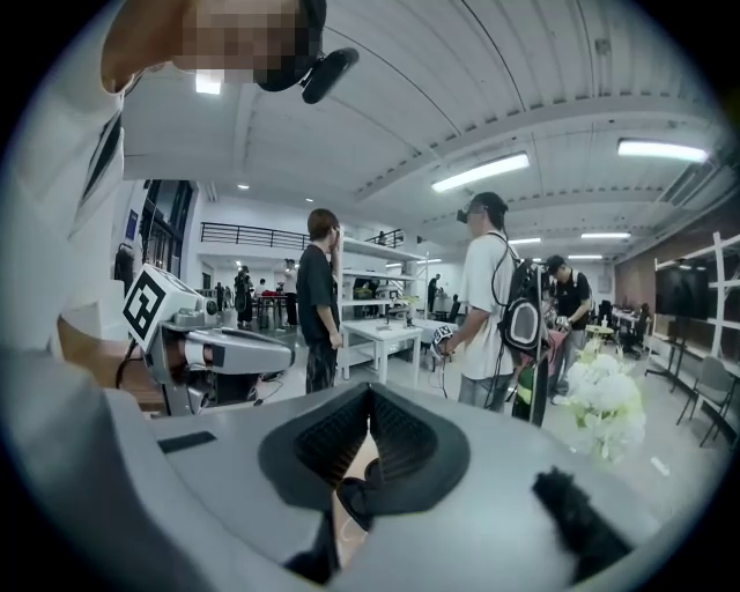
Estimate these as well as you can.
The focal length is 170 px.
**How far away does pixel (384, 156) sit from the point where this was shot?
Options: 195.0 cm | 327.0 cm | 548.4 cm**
195.0 cm

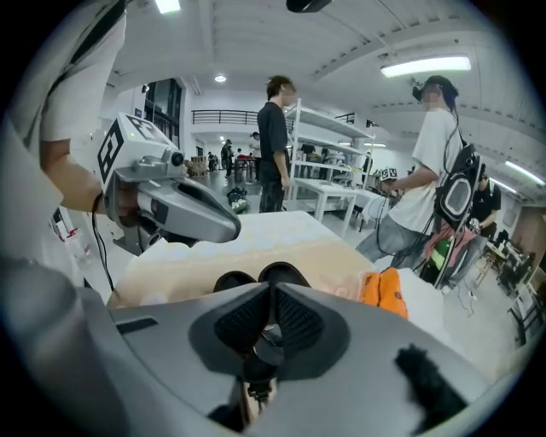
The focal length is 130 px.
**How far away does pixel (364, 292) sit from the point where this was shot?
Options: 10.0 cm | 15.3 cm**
15.3 cm

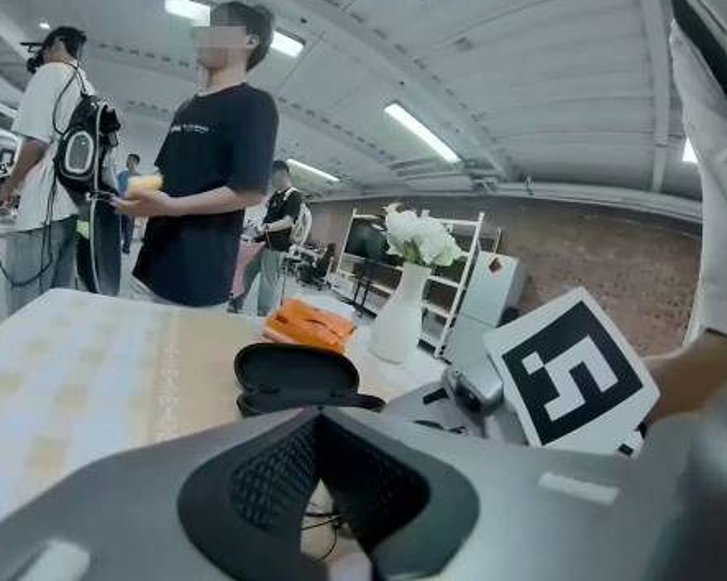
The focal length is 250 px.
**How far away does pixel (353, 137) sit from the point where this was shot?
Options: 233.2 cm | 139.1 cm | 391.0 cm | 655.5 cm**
391.0 cm

